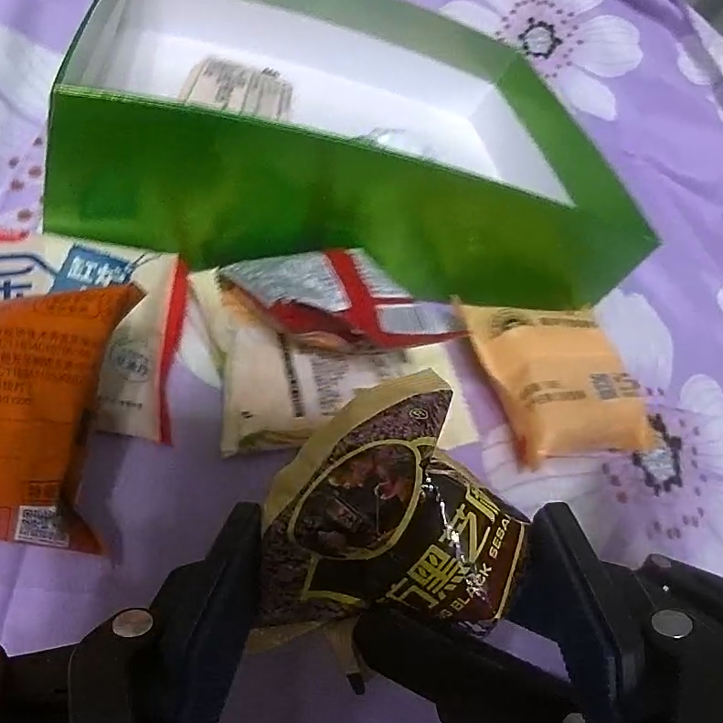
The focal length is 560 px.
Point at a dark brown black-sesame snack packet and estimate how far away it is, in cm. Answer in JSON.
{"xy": [371, 516], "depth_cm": 9.9}
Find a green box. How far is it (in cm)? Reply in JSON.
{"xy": [518, 211], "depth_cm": 21.6}
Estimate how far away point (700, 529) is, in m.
0.261
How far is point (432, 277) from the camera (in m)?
0.242
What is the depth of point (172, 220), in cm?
17.7
